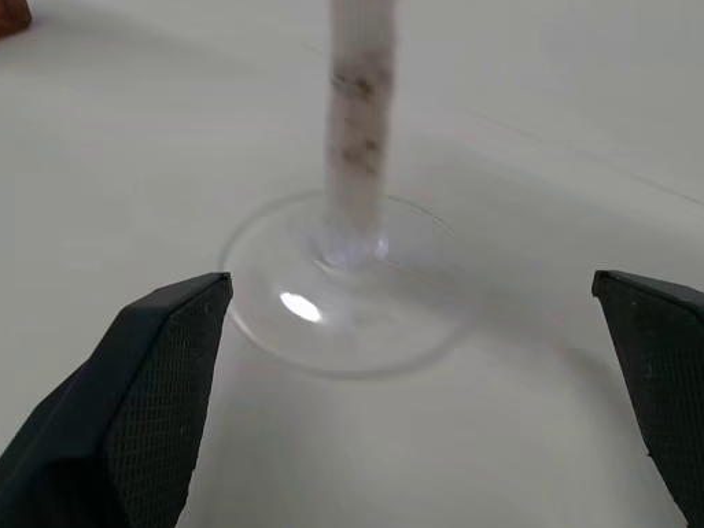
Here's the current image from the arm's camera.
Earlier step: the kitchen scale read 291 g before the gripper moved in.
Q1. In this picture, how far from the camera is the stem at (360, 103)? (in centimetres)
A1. 11.9cm

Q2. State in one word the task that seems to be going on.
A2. Grasping

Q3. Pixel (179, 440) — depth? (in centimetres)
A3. 7.5cm

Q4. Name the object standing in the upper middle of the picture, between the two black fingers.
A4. clear stemmed glass

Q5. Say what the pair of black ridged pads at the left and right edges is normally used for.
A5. gripping objects

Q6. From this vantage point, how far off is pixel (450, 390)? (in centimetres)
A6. 12.2cm

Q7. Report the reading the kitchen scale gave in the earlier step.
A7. The kitchen scale read 291 g.

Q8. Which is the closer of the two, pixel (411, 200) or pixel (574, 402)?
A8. pixel (574, 402)

